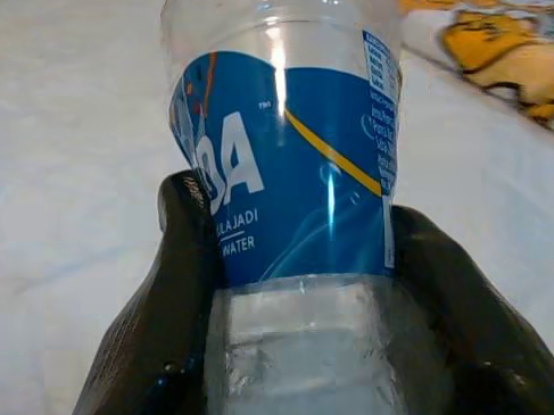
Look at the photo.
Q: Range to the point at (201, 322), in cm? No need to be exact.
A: 6
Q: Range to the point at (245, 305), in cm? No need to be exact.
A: 7
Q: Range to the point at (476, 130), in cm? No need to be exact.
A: 40
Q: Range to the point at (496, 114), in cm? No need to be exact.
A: 42
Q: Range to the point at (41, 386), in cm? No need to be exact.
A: 24
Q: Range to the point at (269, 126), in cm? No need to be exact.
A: 8
